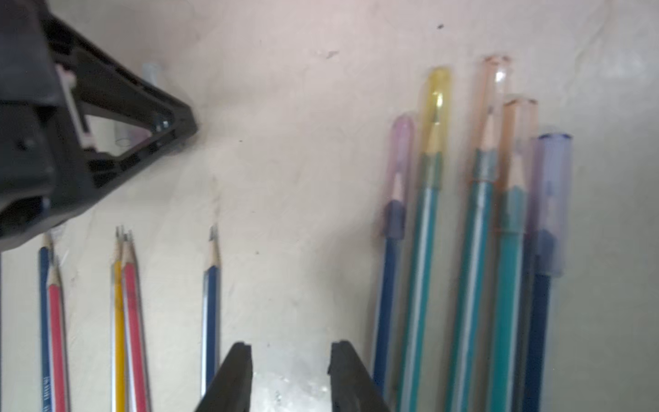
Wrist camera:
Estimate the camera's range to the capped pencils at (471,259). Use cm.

about 12.5 centimetres

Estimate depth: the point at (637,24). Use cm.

about 12.6 centimetres

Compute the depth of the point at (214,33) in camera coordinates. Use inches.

about 6.6 inches

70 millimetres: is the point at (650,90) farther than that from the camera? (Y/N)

Y

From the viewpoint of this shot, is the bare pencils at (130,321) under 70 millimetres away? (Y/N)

N

